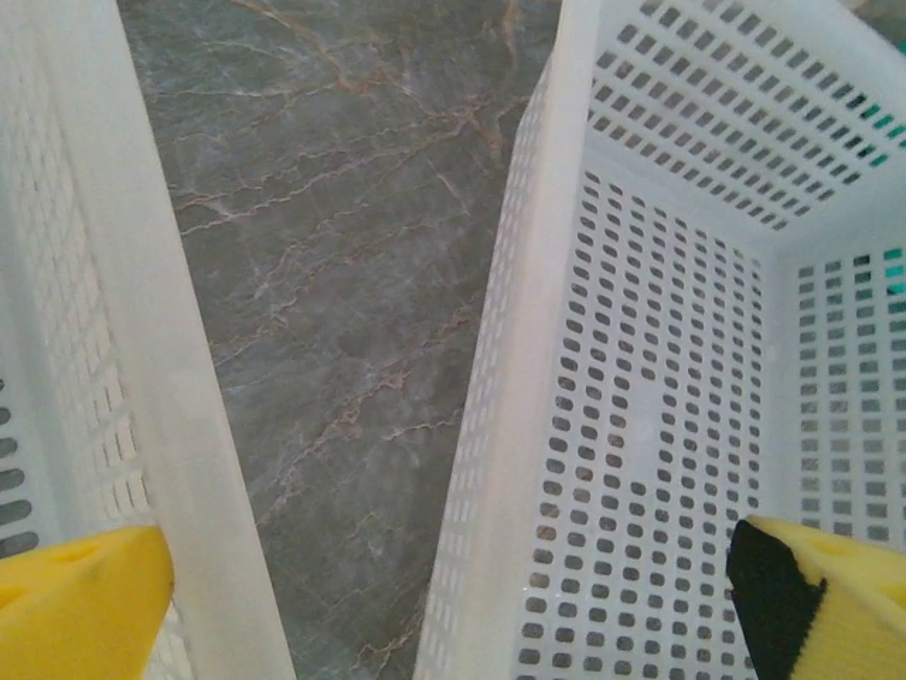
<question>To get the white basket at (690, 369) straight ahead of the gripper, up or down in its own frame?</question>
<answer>down</answer>
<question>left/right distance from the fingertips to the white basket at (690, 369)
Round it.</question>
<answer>right 12 cm</answer>
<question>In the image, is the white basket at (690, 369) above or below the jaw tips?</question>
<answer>above</answer>
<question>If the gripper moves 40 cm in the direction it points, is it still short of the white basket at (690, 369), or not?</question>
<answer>no</answer>
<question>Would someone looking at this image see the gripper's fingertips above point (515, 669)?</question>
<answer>yes</answer>
